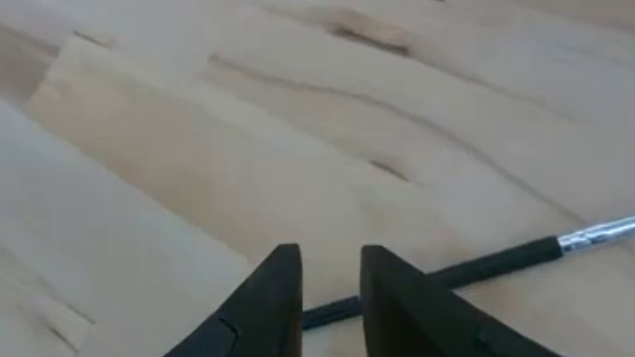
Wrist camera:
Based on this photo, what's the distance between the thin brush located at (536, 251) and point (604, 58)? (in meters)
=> 0.059
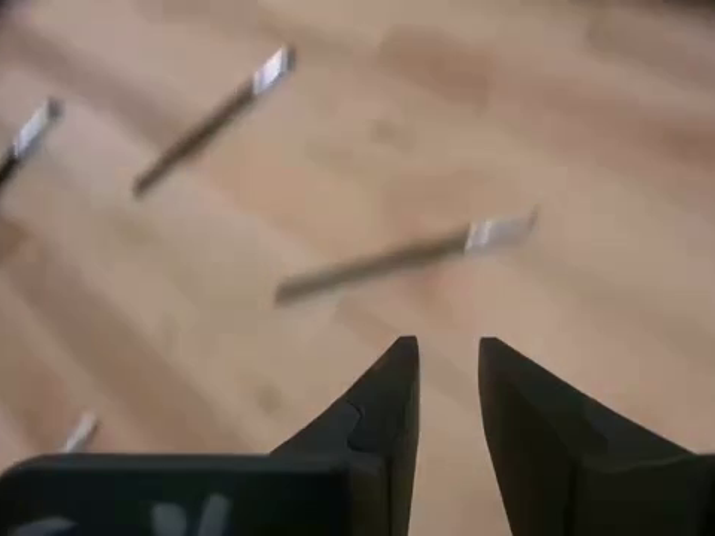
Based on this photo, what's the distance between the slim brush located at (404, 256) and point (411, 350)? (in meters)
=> 0.151
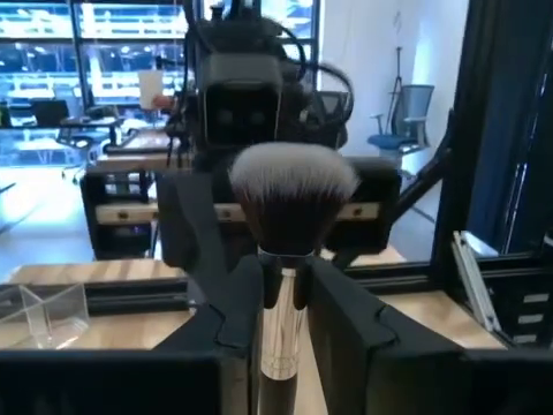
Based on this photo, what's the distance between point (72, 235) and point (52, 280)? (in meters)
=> 2.569
